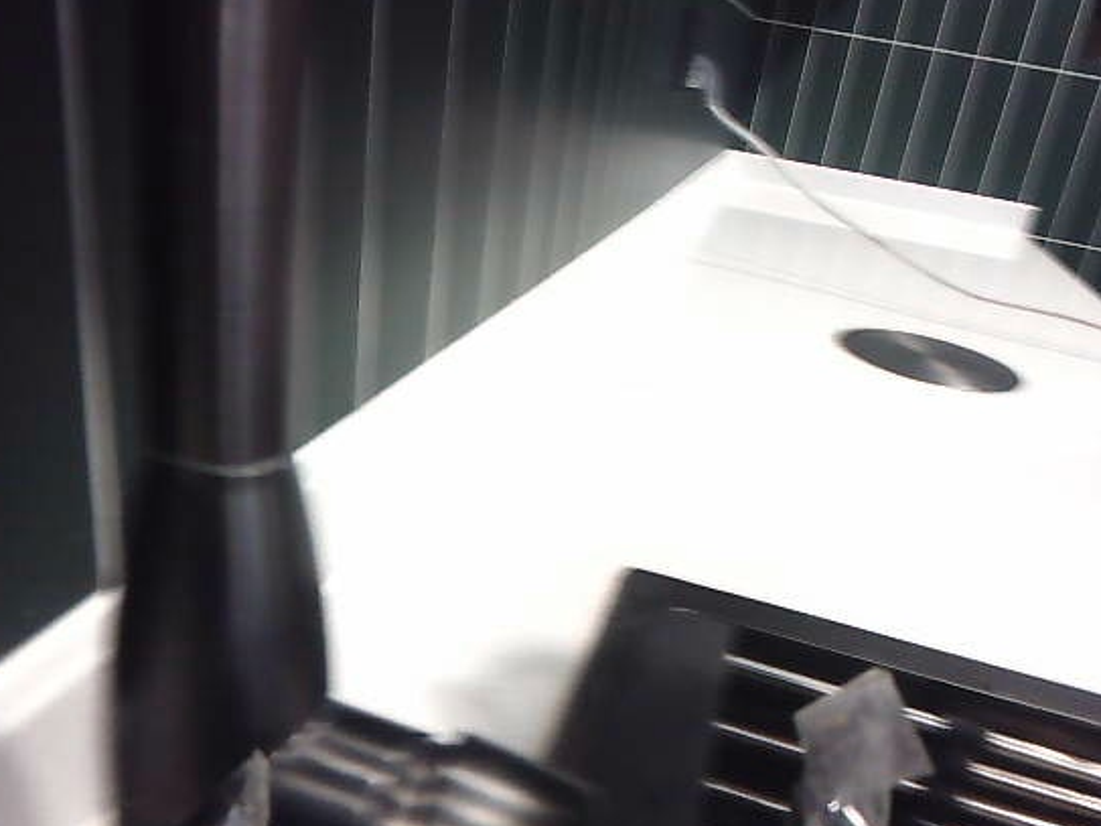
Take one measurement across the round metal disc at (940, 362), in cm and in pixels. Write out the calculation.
True size ≈ 16.3 cm
Edges: (838, 337), (1019, 382)
Size in the image = sqrt((1019 - 838)^2 + (382 - 337)^2) = 187 px
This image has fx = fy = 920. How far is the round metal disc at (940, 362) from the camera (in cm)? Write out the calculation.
Distance = focal length * true size / size in the image = 920 * 16.3 / 187 = 80.2 cm
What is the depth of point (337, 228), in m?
0.34
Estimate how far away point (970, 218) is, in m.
1.74
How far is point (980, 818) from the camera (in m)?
0.37
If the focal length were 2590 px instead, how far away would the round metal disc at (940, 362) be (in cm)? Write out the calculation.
Distance = focal length * true size / size in the image = 2590 * 16.3 / 187 = 225.8 cm
